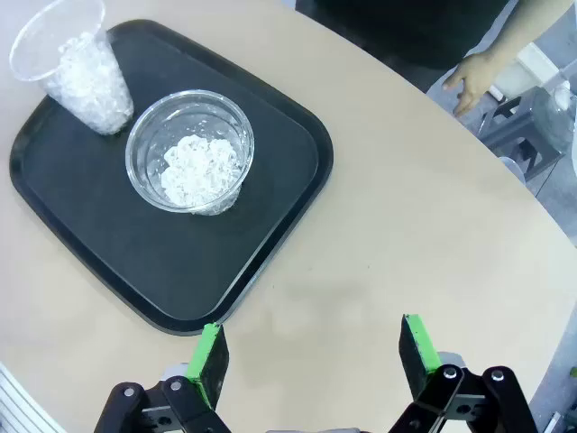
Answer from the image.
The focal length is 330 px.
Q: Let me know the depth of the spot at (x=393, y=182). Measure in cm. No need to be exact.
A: 32cm.
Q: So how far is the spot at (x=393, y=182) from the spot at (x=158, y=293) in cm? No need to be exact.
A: 26cm.
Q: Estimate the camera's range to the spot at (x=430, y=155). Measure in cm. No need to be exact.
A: 33cm.
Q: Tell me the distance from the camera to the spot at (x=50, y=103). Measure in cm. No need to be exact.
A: 34cm.
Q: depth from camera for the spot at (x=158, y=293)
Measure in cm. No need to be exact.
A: 31cm.
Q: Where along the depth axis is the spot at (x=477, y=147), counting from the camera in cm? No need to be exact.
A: 33cm.
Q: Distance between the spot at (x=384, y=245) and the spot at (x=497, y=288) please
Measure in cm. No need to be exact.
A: 14cm.
